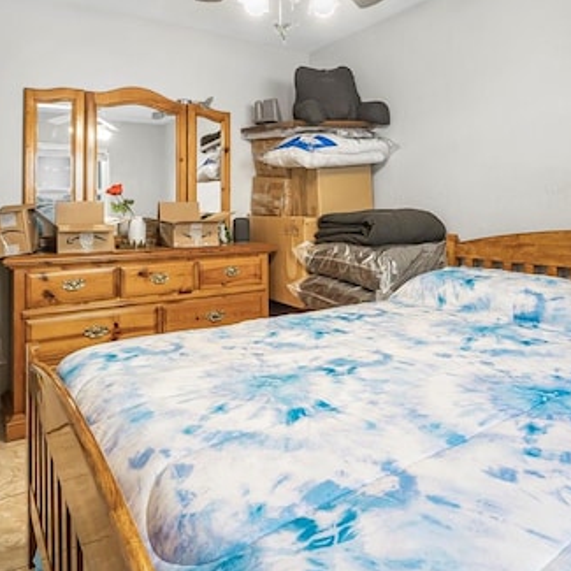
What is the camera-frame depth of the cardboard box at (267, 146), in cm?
355.7
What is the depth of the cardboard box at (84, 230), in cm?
271.7
